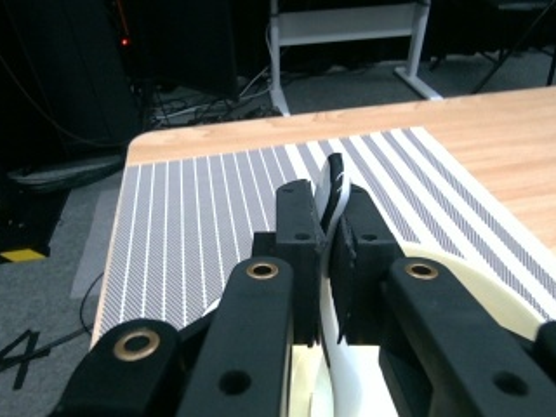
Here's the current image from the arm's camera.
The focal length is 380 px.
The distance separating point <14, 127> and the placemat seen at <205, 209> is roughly five feet.
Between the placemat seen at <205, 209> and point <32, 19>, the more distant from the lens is point <32, 19>.
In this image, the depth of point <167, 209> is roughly one foot.
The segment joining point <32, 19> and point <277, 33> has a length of three feet.
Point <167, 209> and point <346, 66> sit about seven feet from each other.
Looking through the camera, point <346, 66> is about seven feet away.
